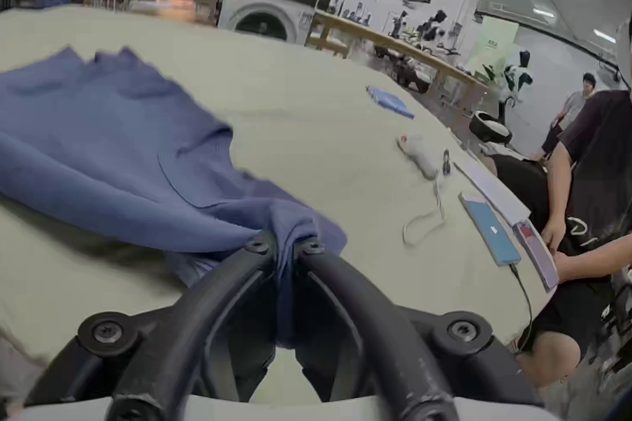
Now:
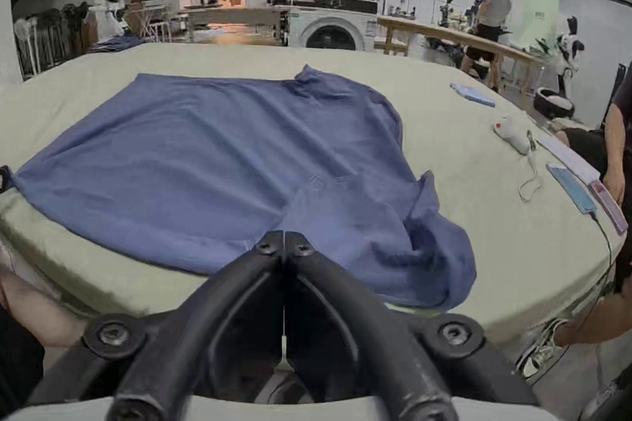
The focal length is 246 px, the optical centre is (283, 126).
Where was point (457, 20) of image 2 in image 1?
[408, 34]
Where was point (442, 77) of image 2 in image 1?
[361, 78]
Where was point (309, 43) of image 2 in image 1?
[240, 27]
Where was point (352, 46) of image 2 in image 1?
[284, 36]
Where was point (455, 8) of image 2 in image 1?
[408, 23]
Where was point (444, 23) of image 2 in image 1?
[394, 35]
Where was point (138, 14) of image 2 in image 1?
out of view
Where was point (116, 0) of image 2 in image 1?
out of view
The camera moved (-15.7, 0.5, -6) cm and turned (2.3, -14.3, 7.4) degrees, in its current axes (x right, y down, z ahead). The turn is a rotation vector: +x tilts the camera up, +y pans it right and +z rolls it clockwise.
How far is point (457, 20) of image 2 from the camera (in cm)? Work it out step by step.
In image 1: (408, 34)
Lens distortion: too large to triangulate
Depth ≈ 499.3 cm
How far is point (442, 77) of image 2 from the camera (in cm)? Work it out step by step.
In image 1: (361, 78)
Lens distortion: too large to triangulate
Depth ≈ 84.9 cm
